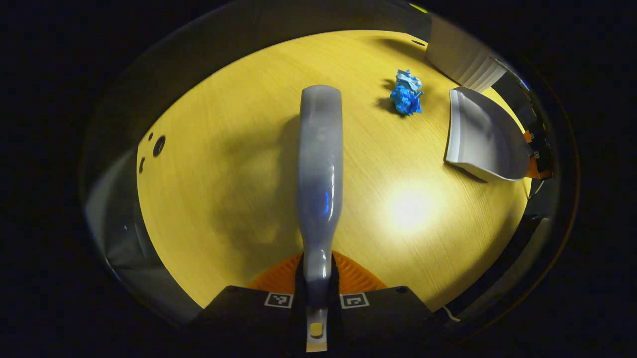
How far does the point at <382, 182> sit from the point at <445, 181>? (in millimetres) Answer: 104 millimetres
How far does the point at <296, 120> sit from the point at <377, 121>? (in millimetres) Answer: 107 millimetres
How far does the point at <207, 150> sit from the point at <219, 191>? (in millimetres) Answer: 76 millimetres
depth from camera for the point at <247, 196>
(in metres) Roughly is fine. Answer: 0.17 metres
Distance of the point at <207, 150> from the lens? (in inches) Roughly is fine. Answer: 7 inches
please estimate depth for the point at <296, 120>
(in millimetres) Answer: 190 millimetres
